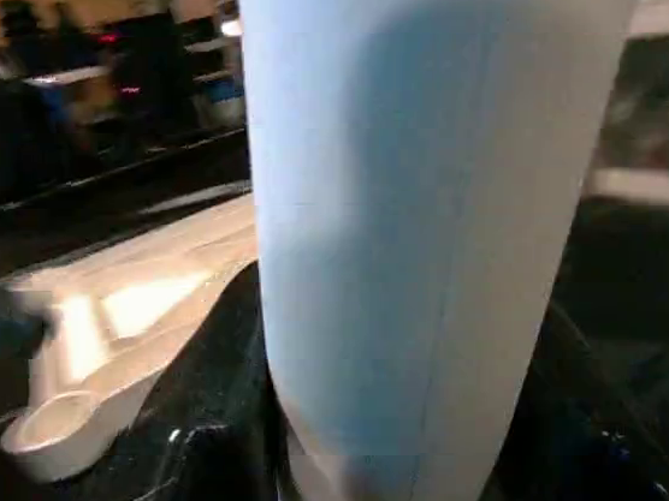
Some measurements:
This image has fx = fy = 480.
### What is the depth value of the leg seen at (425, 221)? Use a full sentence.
Seen from the camera, the leg seen at (425, 221) lies at a depth of 5.0 cm.

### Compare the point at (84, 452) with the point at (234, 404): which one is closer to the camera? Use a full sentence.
Of the point at (84, 452) and the point at (234, 404), the camera is closer to the point at (234, 404).

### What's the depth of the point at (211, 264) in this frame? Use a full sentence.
The point at (211, 264) appears at a camera distance of 59.1 cm.

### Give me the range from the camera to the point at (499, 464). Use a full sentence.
The camera sees the point at (499, 464) at a depth of 7.7 cm.

